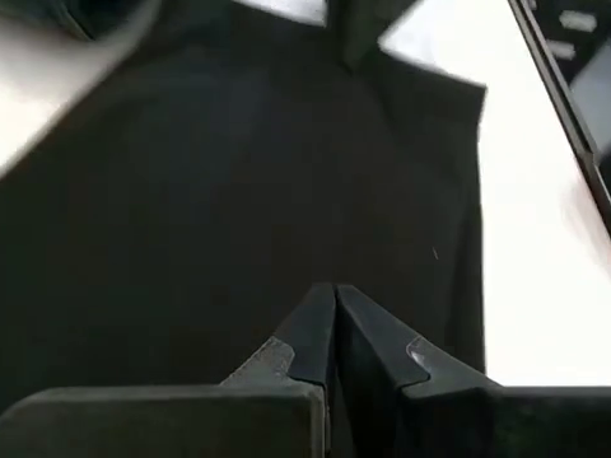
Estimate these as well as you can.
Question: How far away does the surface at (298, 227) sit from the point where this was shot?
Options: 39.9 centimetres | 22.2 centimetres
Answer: 22.2 centimetres

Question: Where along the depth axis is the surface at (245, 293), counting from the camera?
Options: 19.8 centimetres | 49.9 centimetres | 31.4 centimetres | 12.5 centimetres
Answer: 19.8 centimetres

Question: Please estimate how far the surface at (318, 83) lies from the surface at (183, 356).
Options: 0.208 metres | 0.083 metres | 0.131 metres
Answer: 0.208 metres

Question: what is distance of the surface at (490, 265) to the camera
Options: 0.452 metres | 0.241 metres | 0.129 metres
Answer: 0.241 metres

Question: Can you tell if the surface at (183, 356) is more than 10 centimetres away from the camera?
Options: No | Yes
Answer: Yes

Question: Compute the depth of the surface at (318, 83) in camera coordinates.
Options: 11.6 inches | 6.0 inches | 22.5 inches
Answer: 11.6 inches

